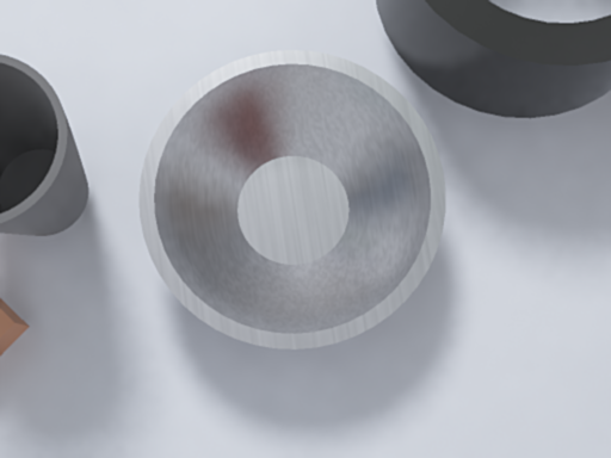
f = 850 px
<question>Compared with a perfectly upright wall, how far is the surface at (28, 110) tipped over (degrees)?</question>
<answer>9°</answer>
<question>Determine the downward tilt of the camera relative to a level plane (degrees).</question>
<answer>79°</answer>
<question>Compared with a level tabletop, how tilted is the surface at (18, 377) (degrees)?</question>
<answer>0°</answer>
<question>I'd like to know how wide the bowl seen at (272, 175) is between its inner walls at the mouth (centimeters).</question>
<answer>8.5 cm</answer>
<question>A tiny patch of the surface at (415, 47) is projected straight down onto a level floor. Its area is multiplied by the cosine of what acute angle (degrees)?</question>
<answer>90°</answer>
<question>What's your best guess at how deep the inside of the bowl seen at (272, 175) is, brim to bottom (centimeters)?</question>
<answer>2.2 cm</answer>
